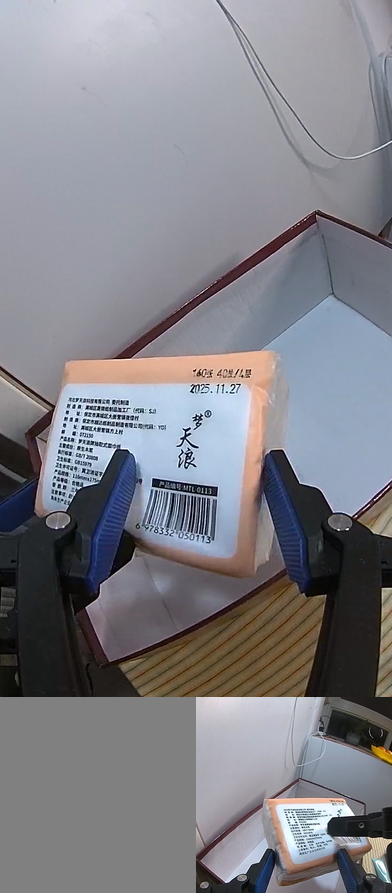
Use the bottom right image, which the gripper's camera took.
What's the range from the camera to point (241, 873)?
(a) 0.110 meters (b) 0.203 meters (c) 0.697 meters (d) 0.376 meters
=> b
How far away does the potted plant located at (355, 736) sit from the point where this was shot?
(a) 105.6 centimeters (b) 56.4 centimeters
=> a
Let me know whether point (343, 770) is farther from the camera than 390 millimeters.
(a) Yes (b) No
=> a
